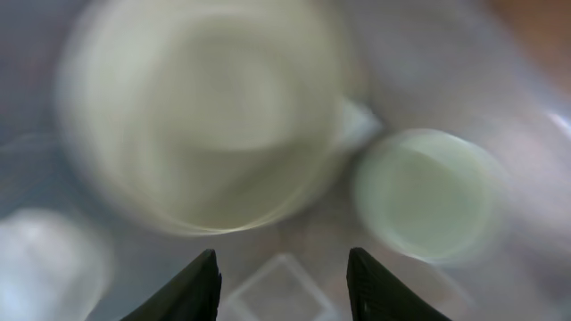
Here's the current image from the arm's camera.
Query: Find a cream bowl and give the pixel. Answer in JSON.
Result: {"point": [206, 117]}
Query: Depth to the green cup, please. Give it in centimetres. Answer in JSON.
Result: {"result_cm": 28.0}
